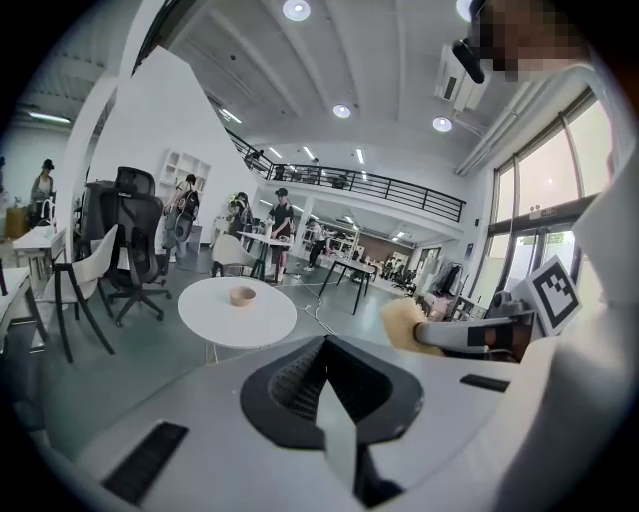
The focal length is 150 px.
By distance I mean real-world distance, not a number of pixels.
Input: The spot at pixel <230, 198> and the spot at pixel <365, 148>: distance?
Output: 449 centimeters
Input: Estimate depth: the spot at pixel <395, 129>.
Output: 344 centimeters
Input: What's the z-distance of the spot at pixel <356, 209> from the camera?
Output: 496 centimeters
